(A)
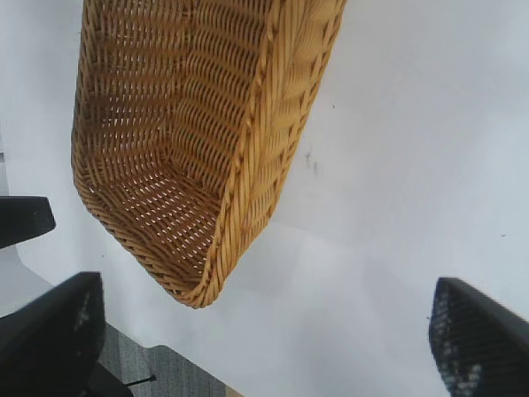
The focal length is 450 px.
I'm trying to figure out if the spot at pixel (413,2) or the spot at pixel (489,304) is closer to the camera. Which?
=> spot at pixel (489,304)
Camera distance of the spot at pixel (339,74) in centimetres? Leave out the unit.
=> 29.4
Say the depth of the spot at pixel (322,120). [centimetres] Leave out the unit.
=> 30.7
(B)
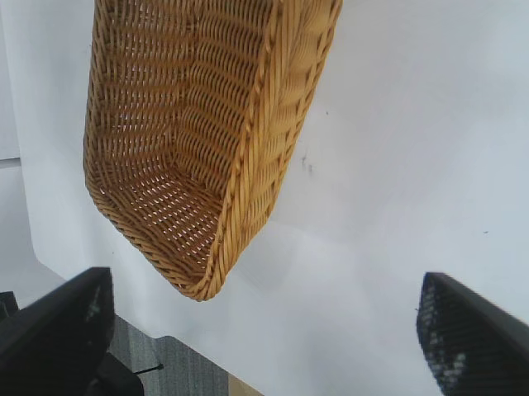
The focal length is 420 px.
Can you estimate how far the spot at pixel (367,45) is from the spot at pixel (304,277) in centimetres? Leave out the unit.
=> 17.9
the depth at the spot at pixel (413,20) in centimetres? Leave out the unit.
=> 25.6
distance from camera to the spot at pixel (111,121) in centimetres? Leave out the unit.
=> 35.2
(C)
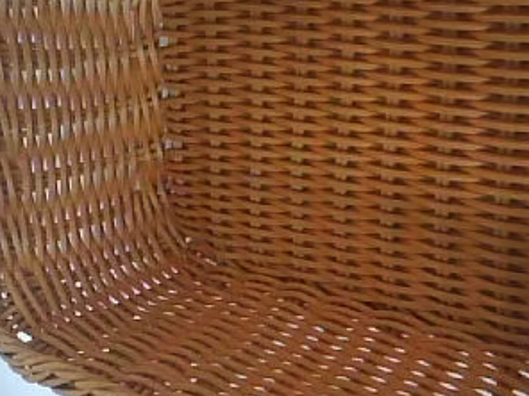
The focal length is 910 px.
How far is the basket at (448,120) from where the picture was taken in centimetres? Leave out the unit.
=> 29.9
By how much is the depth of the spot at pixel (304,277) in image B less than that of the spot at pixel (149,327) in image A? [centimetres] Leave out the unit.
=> 15.7
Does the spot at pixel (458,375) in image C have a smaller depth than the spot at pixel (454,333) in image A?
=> no
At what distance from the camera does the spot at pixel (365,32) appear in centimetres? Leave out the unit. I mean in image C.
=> 31.6
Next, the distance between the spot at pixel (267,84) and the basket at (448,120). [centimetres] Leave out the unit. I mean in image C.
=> 7.8
